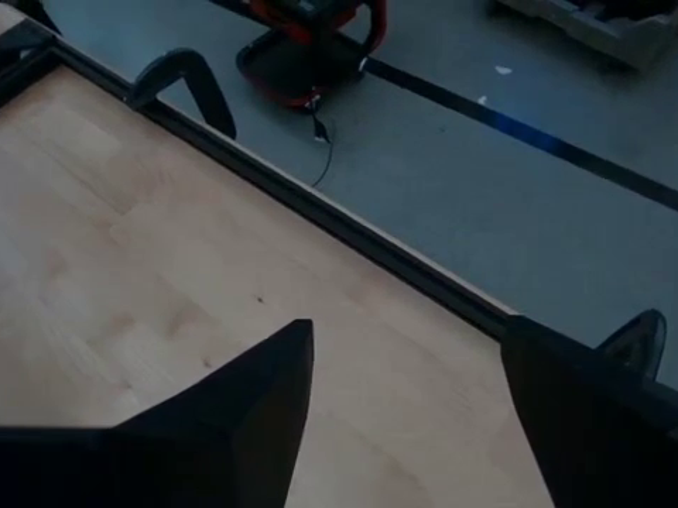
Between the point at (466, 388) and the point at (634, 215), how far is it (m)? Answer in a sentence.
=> The distance of the point at (634, 215) from the point at (466, 388) is about 1.41 meters.
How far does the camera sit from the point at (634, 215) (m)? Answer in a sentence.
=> The estimated depth of the point at (634, 215) from the camera is 1.45 meters.
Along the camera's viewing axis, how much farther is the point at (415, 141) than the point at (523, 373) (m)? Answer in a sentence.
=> The camera's distance to the point at (415, 141) is greater than its distance to the point at (523, 373) by 1.57 meters.
